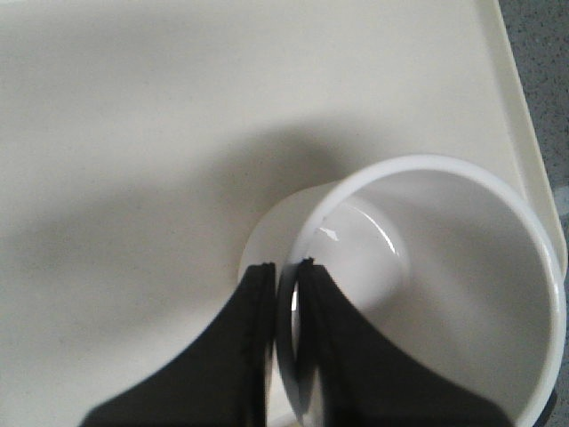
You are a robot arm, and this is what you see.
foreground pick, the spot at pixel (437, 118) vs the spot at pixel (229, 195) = The spot at pixel (229, 195)
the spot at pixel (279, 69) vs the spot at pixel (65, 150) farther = The spot at pixel (279, 69)
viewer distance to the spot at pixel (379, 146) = 9.0in
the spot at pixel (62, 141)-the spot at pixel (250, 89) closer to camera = The spot at pixel (62, 141)
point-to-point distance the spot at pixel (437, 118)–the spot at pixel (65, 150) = 7.3in
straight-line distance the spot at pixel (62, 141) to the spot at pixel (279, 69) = 4.0in
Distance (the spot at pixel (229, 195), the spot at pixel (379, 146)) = 3.3in
